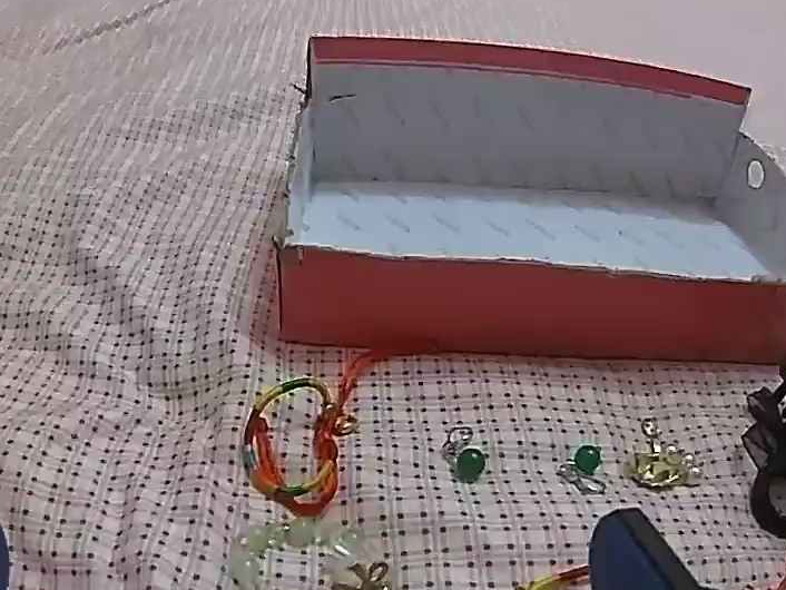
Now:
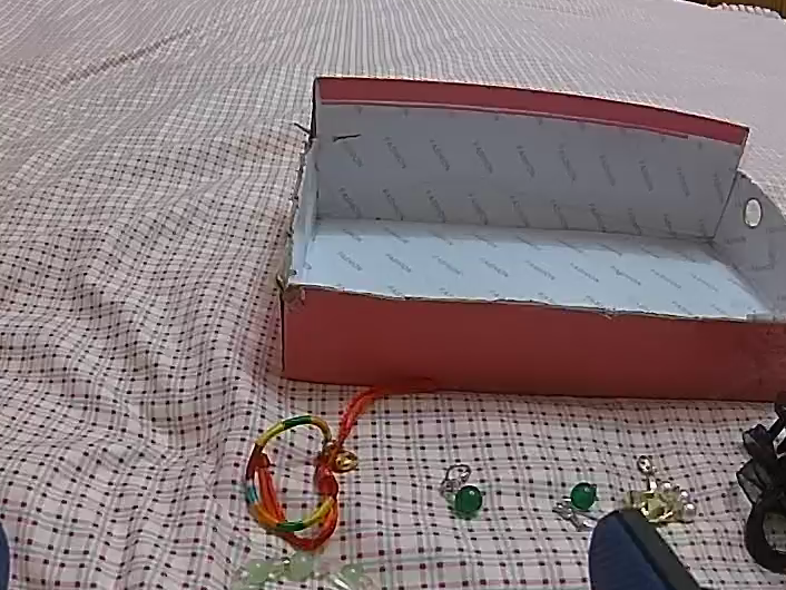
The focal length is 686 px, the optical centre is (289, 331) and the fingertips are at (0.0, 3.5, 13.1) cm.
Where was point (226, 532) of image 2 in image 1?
[225, 498]
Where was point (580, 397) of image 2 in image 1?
[583, 358]
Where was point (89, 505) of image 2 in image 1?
[85, 474]
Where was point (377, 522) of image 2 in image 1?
[379, 486]
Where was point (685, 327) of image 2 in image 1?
[688, 288]
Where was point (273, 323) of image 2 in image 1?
[270, 285]
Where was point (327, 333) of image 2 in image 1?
[326, 294]
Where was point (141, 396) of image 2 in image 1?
[138, 361]
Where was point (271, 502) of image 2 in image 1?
[270, 466]
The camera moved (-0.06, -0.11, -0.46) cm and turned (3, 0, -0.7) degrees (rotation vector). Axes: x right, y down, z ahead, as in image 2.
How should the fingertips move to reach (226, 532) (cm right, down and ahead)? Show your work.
Match in image 1: (225, 498)
Lens distortion: small
Corrected for the turn = (225, 498) rotated by (-3, 0, 0.7) degrees = (222, 536)
Shift in x = 222 - 226 = -4 px, too small to triangulate
Depth ≈ 21.5 cm
Right of the camera ≈ -2.1 cm
Down from the camera ≈ 6.5 cm
Offset = (right, down, depth) - fingertips = (-2.1, 6.5, 21.5) - (0.0, 3.5, 13.1) = (-2.1, 3.0, 8.4) cm
Would the fingertips close on that exact spot? no
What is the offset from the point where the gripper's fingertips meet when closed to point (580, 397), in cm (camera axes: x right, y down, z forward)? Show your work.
Match in image 1: (583, 358)
Lens distortion: too large to triangulate
Depth ≈ 27.4 cm
Right of the camera ≈ 12.5 cm
Down from the camera ≈ 2.9 cm
Offset = (right, down, depth) - fingertips = (12.5, 2.9, 27.4) - (0.0, 3.5, 13.1) = (12.5, -0.6, 14.3) cm
Would the fingertips close on that exact spot? no
